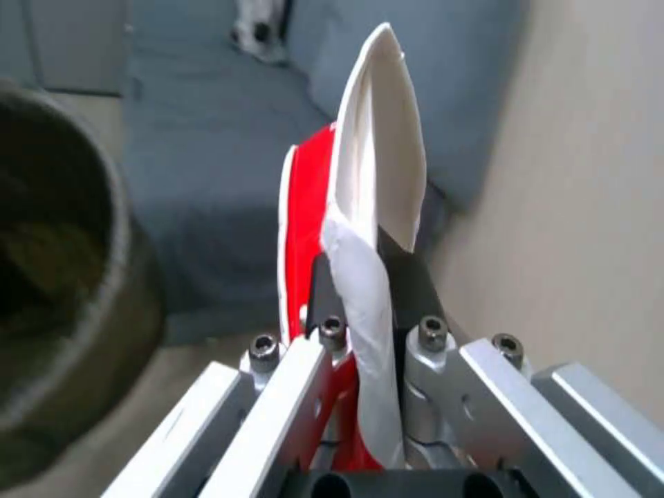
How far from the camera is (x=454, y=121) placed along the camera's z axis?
781mm

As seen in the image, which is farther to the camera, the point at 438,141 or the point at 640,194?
the point at 438,141

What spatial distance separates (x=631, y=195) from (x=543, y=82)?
22.2cm

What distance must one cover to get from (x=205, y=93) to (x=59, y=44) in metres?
1.062

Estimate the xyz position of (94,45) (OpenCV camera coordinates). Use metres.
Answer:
(-1.079, -0.697, 1.509)

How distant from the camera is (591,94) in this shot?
1.934 feet

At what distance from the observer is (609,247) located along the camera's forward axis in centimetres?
60.3

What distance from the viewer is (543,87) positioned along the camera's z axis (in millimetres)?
662

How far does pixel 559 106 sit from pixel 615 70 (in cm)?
9.6

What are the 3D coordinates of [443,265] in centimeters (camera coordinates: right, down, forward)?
(32.9, 3.4, 100.4)

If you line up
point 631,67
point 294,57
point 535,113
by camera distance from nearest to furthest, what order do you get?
1. point 631,67
2. point 535,113
3. point 294,57

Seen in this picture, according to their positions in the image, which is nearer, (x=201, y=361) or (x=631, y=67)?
(x=631, y=67)

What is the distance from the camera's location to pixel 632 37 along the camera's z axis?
52.8cm

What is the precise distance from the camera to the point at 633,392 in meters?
0.603

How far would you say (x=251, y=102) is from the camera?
0.955m

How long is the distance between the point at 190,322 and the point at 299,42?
105.8cm

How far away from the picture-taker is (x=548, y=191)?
0.688 metres

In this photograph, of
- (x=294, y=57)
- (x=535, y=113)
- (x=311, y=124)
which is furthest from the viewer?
(x=294, y=57)

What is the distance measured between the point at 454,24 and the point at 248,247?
54.9 cm

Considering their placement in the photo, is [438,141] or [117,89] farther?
[117,89]

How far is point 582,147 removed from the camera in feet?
2.019

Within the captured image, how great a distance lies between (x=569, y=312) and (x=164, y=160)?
0.842 metres

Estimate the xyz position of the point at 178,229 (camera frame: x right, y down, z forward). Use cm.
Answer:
(-26.6, -2.8, 58.2)
